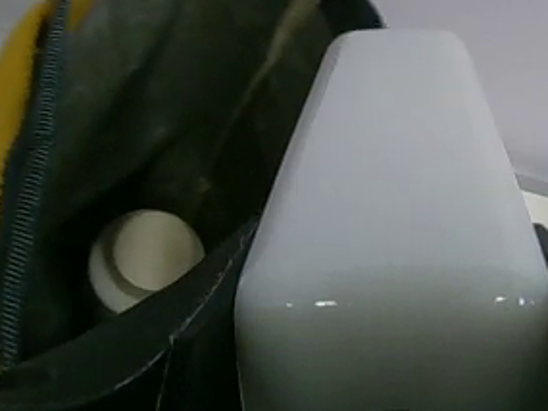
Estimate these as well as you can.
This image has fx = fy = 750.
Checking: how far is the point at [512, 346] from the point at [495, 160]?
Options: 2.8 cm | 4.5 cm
4.5 cm
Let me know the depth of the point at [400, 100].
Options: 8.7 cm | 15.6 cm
15.6 cm
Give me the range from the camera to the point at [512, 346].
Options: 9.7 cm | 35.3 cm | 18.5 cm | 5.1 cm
9.7 cm
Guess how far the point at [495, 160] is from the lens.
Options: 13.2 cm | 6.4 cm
13.2 cm
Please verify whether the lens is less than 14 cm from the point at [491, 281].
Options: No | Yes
Yes
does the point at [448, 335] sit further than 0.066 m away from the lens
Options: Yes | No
Yes
